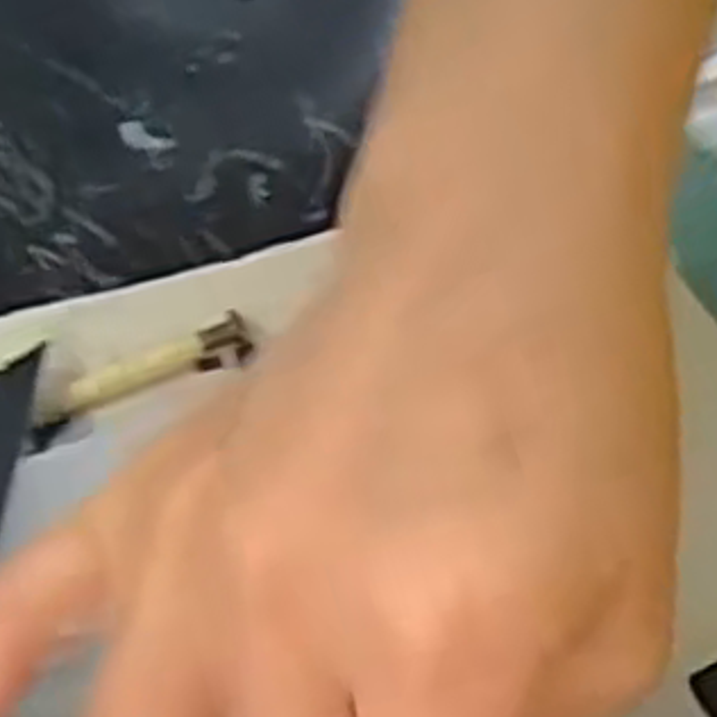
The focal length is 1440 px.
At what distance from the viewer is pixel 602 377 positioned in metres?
0.204

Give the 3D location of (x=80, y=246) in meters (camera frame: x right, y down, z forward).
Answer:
(-0.071, -0.029, 0.370)

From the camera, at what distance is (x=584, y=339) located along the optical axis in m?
0.205

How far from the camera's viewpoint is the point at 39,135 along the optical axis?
15.65 inches

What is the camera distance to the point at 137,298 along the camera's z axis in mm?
327

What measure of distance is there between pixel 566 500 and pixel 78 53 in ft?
0.901

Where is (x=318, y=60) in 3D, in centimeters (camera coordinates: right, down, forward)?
(-1.2, -8.1, 41.0)

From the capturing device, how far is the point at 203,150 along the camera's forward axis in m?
0.387

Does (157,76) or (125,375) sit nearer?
(125,375)

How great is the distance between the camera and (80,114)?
0.405 m

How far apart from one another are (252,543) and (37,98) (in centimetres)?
25.1

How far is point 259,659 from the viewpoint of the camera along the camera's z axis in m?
0.185

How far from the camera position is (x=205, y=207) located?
1.229 feet

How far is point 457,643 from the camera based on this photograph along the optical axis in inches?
7.00

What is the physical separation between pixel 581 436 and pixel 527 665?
3.4 cm

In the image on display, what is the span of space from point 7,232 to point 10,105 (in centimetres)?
4.6

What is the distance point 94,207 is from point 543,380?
206 millimetres

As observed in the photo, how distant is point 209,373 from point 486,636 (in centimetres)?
14.6

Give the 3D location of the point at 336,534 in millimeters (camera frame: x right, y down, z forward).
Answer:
(-3, 23, 185)
